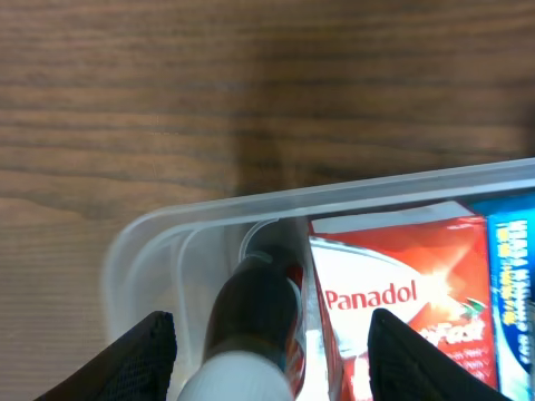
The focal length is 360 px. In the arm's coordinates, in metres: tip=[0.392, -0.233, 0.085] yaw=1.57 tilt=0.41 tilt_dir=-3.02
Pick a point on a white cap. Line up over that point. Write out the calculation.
White cap: at (239, 377)
Spot straight below the gripper: (259, 329)
Offset right in the picture ≈ -0.003 m
Offset up in the picture ≈ -0.005 m
Picture right, in the arm's axes = (cos(yaw), sin(yaw)) = (cos(1.57), sin(1.57)) = (0.001, 1.000)
Picture up, in the arm's axes = (-sin(yaw), cos(yaw)) = (-1.000, 0.001)
Move = offset right · picture right + offset up · picture up = -0.003 · (0.001, 1.000) + (-0.005) · (-1.000, 0.001) = (0.005, -0.003) m
Goal = tip + move = (0.392, -0.233) + (0.005, -0.003) = (0.397, -0.236) m
Length of the move = √(0.005² + (-0.003)²) = 0.006 m
Lined up already (within 0.02 m)? 0.006 < 0.02, so yes
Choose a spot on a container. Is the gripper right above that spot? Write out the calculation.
Container: at (176, 251)
Spot straight below the gripper: (259, 329)
Offset right in the picture ≈ -0.049 m
Offset up in the picture ≈ 0.002 m
Picture right, in the arm's axes = (cos(yaw), sin(yaw)) = (cos(1.57), sin(1.57)) = (0.001, 1.000)
Picture up, in the arm's axes = (-sin(yaw), cos(yaw)) = (-1.000, 0.001)
Move = offset right · picture right + offset up · picture up = -0.049 · (0.001, 1.000) + 0.002 · (-1.000, 0.001) = (-0.002, -0.049) m
Goal = tip + move = (0.392, -0.233) + (-0.002, -0.049) = (0.390, -0.282) m
Length of the move = √((-0.002)² + (-0.049)²) = 0.049 m
Lined up (within 0.02 m)? 0.049 ≥ 0.02, so no
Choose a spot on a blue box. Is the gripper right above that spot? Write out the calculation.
Blue box: at (521, 215)
Spot straight below the gripper: (259, 329)
Offset right in the picture ≈ 0.101 m
Offset up in the picture ≈ 0.026 m
Picture right, in the arm's axes = (cos(yaw), sin(yaw)) = (cos(1.57), sin(1.57)) = (0.001, 1.000)
Picture up, in the arm's axes = (-sin(yaw), cos(yaw)) = (-1.000, 0.001)
Move = offset right · picture right + offset up · picture up = 0.101 · (0.001, 1.000) + 0.026 · (-1.000, 0.001) = (-0.026, 0.101) m
Goal = tip + move = (0.392, -0.233) + (-0.026, 0.101) = (0.366, -0.132) m
Length of the move = √((-0.026)² + 0.101²) = 0.104 m
Lined up (within 0.02 m)? 0.104 ≥ 0.02, so no
